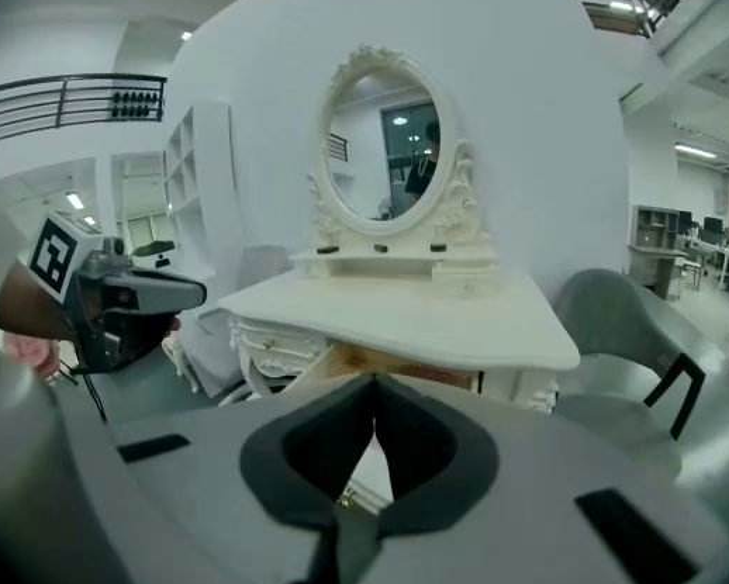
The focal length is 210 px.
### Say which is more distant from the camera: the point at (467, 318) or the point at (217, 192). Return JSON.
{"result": "point at (217, 192)"}

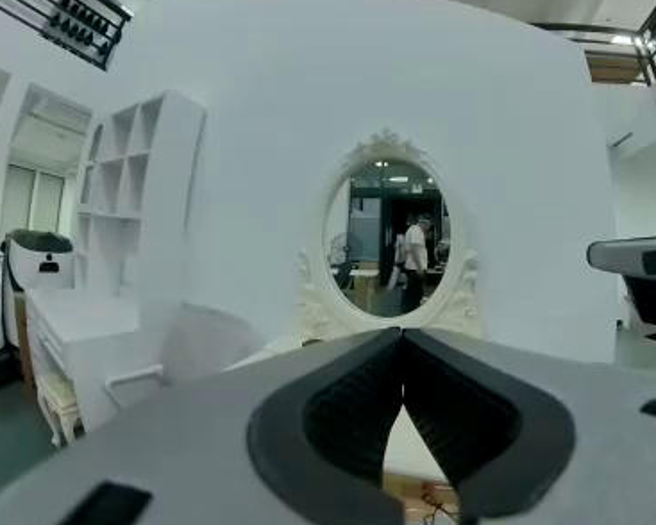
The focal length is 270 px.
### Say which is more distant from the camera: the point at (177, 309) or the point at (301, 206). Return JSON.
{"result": "point at (177, 309)"}

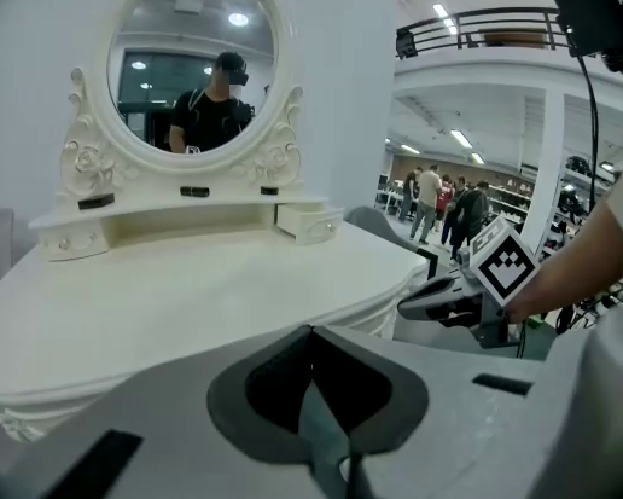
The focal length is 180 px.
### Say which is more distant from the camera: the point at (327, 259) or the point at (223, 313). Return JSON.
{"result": "point at (327, 259)"}

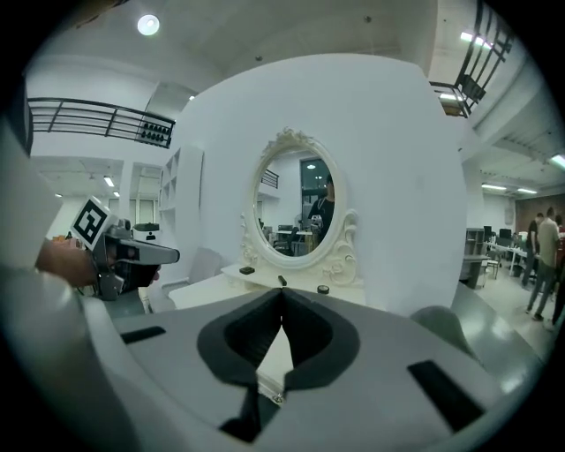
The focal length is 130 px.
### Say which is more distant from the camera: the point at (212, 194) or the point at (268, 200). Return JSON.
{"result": "point at (212, 194)"}

